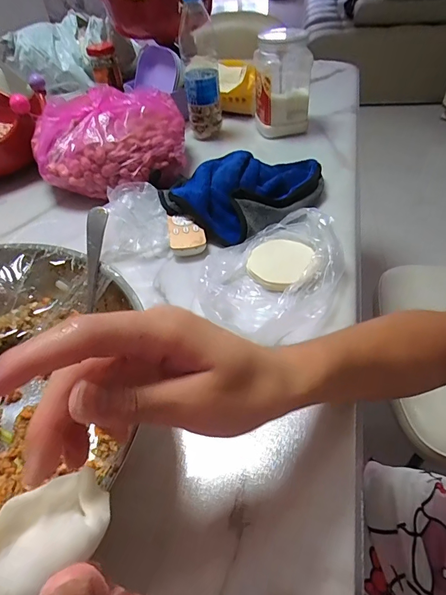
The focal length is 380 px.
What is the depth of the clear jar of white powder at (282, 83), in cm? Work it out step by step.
Opposite edges: (282, 27), (286, 137)
Actual size: about 19.5 cm
Size in pixels = sqrt((286 - 282)^2 + (137 - 27)^2) = 110 px
Distance = focal length * actual size / size in pixels = 380 * 19.5 / 110 = 67.4 cm
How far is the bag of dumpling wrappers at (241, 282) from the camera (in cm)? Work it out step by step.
Opposite edges: (200, 276), (342, 276)
Actual size: about 15.7 cm
Size in pixels = 342 - 200 = 142 px
Distance = focal length * actual size / size in pixels = 380 * 15.7 / 142 = 42.0 cm
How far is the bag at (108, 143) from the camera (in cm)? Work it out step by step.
Opposite edges: (31, 142), (185, 142)
Actual size: about 24.6 cm
Size in pixels = 185 - 31 = 154 px
Distance = focal length * actual size / size in pixels = 380 * 24.6 / 154 = 60.7 cm
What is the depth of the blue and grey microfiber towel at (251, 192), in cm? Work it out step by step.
Opposite edges: (195, 223), (316, 160)
Actual size: about 19.6 cm
Size in pixels = sqrt((316 - 195)^2 + (223 - 160)^2) = 136 px
Distance = focal length * actual size / size in pixels = 380 * 19.6 / 136 = 54.8 cm
